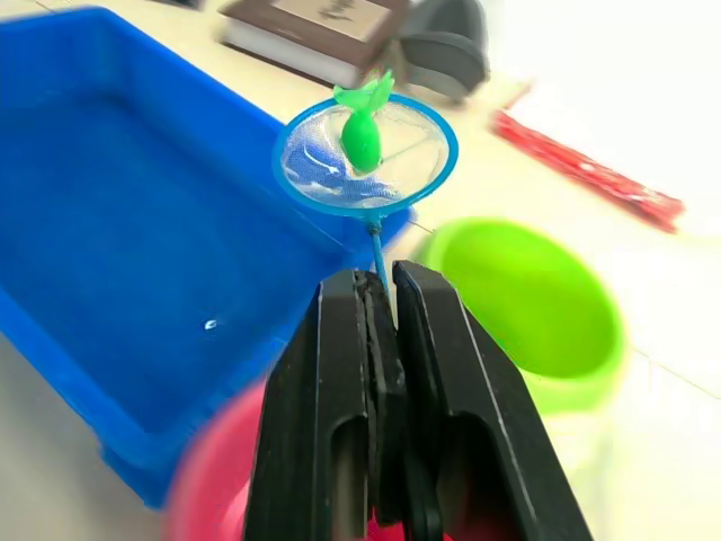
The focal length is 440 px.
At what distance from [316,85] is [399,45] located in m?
0.119

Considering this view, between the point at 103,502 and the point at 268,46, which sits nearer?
the point at 103,502

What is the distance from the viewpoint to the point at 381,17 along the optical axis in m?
0.542

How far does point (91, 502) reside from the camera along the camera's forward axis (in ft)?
0.563

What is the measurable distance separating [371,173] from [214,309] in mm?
140

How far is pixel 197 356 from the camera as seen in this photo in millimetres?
235

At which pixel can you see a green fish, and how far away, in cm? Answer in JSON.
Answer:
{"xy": [363, 134], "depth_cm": 16.3}

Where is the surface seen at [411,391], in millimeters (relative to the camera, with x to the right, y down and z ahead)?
(8, 19, 66)

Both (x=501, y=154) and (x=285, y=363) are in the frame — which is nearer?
(x=285, y=363)

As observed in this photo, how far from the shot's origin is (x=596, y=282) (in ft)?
0.806

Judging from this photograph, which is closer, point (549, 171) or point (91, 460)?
point (91, 460)

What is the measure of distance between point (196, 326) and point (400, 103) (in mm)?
163

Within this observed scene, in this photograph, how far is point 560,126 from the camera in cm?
55.0

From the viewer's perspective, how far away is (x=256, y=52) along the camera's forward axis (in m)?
0.481

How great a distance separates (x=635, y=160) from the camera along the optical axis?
523 millimetres

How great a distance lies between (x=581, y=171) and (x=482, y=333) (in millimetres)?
493

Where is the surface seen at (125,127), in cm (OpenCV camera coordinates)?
(-18.2, -10.8, 33.9)

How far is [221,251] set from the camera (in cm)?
28.8
